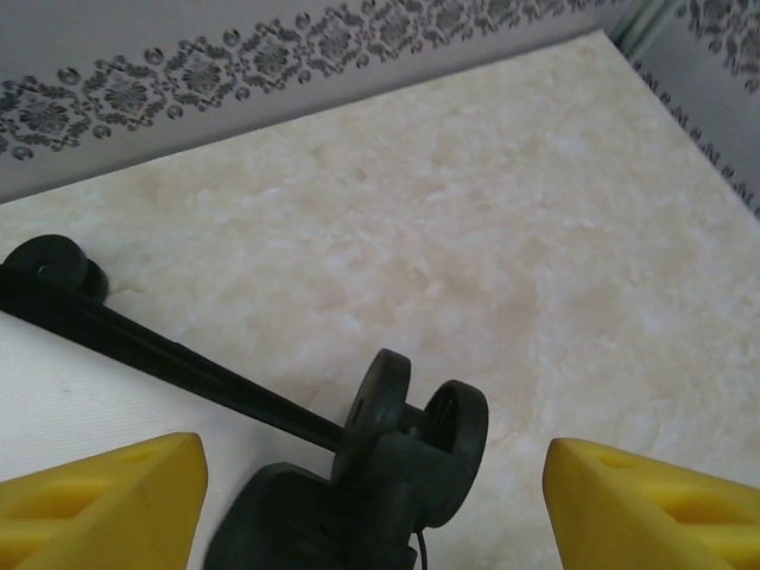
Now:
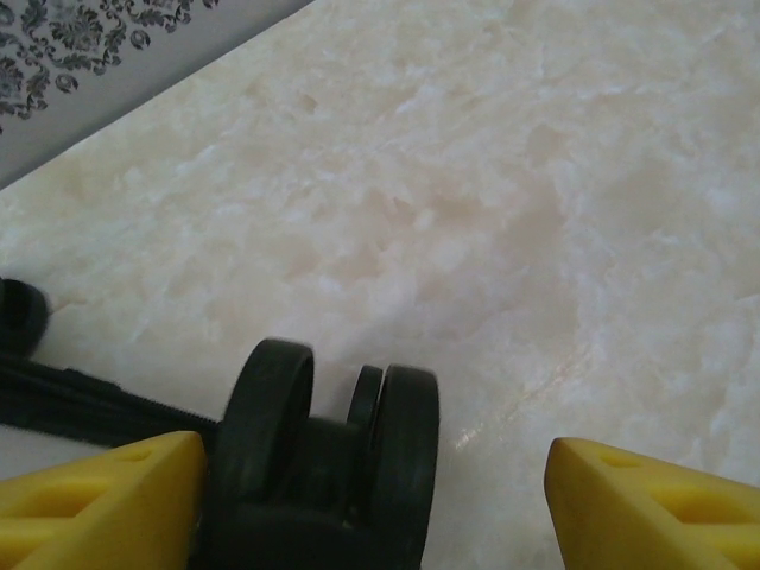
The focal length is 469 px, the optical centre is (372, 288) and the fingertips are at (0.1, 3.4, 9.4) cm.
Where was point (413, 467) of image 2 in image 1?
[474, 439]
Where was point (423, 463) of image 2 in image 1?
[478, 440]
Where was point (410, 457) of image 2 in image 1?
[473, 430]
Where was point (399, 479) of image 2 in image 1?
[467, 446]
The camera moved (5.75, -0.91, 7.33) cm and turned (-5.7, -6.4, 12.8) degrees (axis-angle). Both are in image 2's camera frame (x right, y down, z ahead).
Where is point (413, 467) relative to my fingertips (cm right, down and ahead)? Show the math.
Match in image 1: (474, 439)
Lens distortion: small
Corrected for the turn = (474, 439) rotated by (5.7, 6.4, -12.8) degrees = (553, 361)
Parallax in x = 553 - 413 = 140 px
Pixels from centre = 553 - 372 = 181 px
Depth = (focal length * move right - pixels from centre * move ahead) / parallax = (469 * 5.75 - 181 * 7.33) / 140 = (2696.75 - 1326.73) / 140 = 1370.02 / 140 = 9.8 cm
Right of the camera = (x - centre x) * depth / focal length = (413 - 372) * 9.8 / 469 = 0.9 cm
Down from the camera = (y - centre y) * depth / focal length = (467 - 288) * 9.8 / 469 = 3.7 cm
From the fingertips = (right, down, depth) - fingertips = (0.9, 3.7, 9.8) - (0.1, 3.4, 9.4) = (0.8, 0.3, 0.4) cm
Between the fingers? yes
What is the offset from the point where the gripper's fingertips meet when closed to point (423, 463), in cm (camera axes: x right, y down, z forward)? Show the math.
Match in image 1: (478, 440)
Lens distortion: small
Corrected for the turn = (478, 440) rotated by (5.7, 6.4, -12.8) degrees = (558, 362)
Parallax in x = 558 - 423 = 135 px
Pixels from centre = 558 - 372 = 186 px
Depth = (focal length * move right - pixels from centre * move ahead) / parallax = (469 * 5.75 - 186 * 7.33) / 135 = (2696.75 - 1363.38) / 135 = 1333.37 / 135 = 9.9 cm
Right of the camera = (x - centre x) * depth / focal length = (423 - 372) * 9.9 / 469 = 1.1 cm
Down from the camera = (y - centre y) * depth / focal length = (463 - 288) * 9.9 / 469 = 3.7 cm
From the fingertips = (right, down, depth) - fingertips = (1.1, 3.7, 9.9) - (0.1, 3.4, 9.4) = (1.0, 0.3, 0.5) cm
Between the fingers? yes
